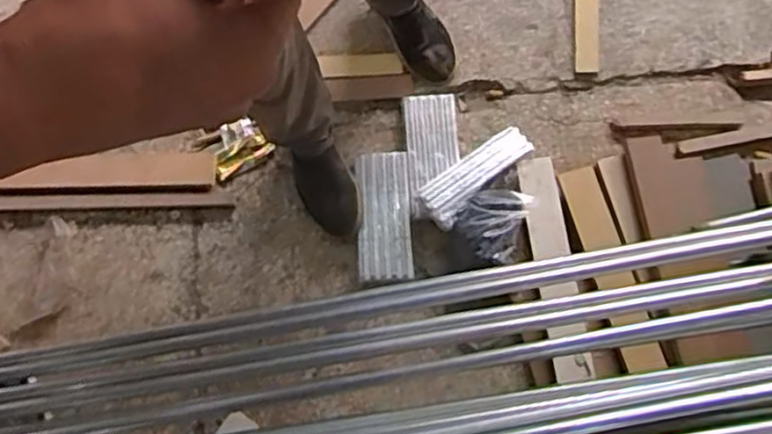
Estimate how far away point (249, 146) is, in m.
1.22
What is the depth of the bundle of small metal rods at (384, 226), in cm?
118.1
